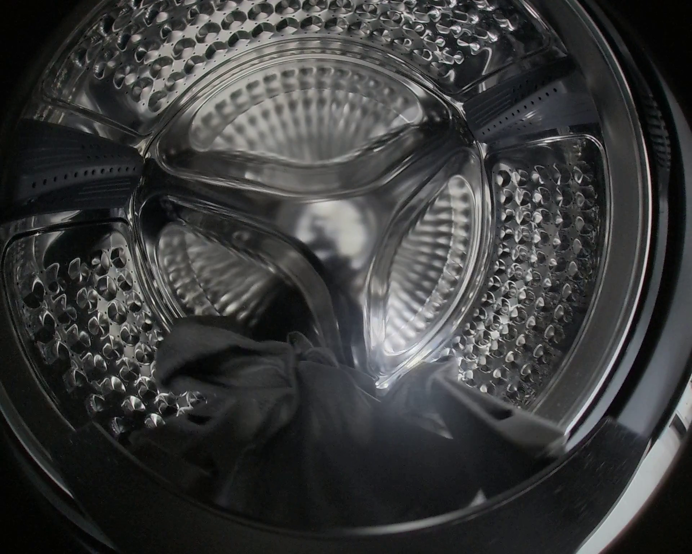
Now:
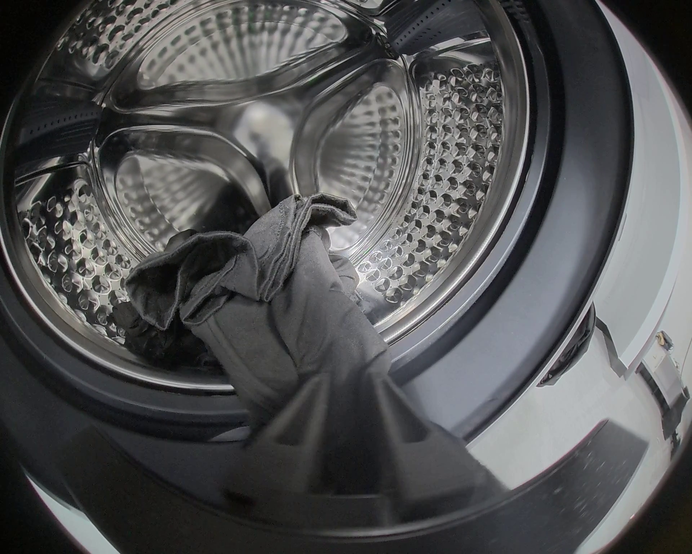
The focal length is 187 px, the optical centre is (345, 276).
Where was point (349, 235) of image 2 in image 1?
[408, 339]
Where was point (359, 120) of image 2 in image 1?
[434, 219]
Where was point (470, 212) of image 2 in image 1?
[546, 333]
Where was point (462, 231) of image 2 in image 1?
[536, 353]
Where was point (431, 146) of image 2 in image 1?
[506, 249]
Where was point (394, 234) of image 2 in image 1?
[458, 342]
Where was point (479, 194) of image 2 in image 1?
[557, 313]
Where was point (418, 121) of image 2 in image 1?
[491, 218]
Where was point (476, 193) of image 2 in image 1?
[554, 312]
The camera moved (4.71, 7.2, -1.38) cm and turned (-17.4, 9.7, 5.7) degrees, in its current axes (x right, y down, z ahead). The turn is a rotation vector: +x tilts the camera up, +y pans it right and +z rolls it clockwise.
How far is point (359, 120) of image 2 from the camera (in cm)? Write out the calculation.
Match in image 1: (434, 219)
Lens distortion: too large to triangulate
Depth by eye ~ 21.6 cm
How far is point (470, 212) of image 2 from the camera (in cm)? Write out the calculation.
Match in image 1: (546, 333)
Lens distortion: too large to triangulate
Depth by eye ~ 19.7 cm
